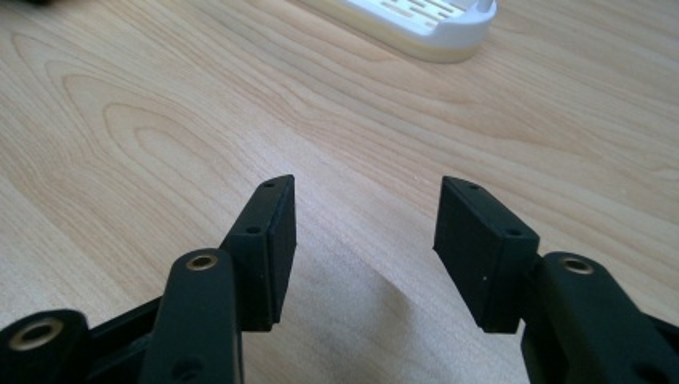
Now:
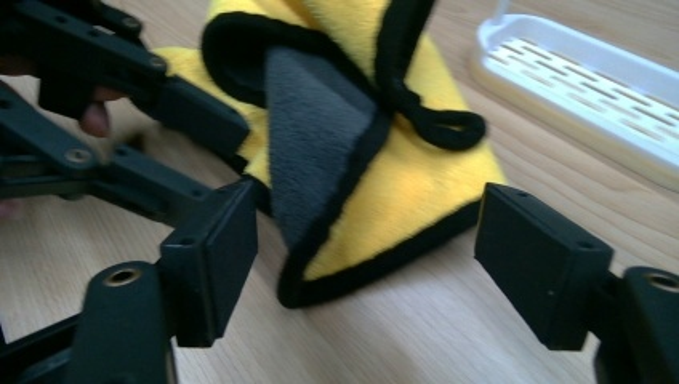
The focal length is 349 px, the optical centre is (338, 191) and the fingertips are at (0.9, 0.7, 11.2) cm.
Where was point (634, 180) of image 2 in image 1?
[387, 51]
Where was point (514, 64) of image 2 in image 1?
out of view
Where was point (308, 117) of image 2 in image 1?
out of view
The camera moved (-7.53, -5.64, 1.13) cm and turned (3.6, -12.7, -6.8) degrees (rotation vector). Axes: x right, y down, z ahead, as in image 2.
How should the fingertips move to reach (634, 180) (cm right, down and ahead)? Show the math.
In image 1: (387, 51)
Lens distortion: small
With the camera's turn undone = (387, 51) rotated by (-3.6, 12.7, 6.8) degrees = (484, 80)
Shift in x = 484 - 634 = -150 px
Pixels from centre = 484 - 338 = 146 px
Depth = (focal length * move right - pixels from centre * move ahead) / shift = (349 * (-7.53) - 146 * 1.13) / (-150) = (-2627.97 - 164.98) / (-150) = -2792.95 / (-150) = 18.6 cm
Right of the camera = (x - centre x) * depth / focal length = (634 - 338) * 18.6 / 349 = 15.8 cm
Down from the camera = (y - centre y) * depth / focal length = (180 - 191) * 18.6 / 349 = -0.6 cm
From the fingertips = (right, down, depth) - fingertips = (15.8, -0.6, 18.6) - (0.9, 0.7, 11.2) = (14.9, -1.3, 7.4) cm
Between the fingers? no
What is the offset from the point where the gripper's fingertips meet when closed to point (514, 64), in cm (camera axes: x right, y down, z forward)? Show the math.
In image 1: out of view, so can't triangulate
Depth by eye: about 23.1 cm
Right of the camera = (x - centre x) * depth / focal length = (514 - 338) * 23.1 / 349 = 11.6 cm
Down from the camera = (y - centre y) * depth / focal length = (64 - 191) * 23.1 / 349 = -8.4 cm
From the fingertips = (right, down, depth) - fingertips = (11.6, -8.4, 23.1) - (0.9, 0.7, 11.2) = (10.7, -9.1, 11.9) cm
Between the fingers? no
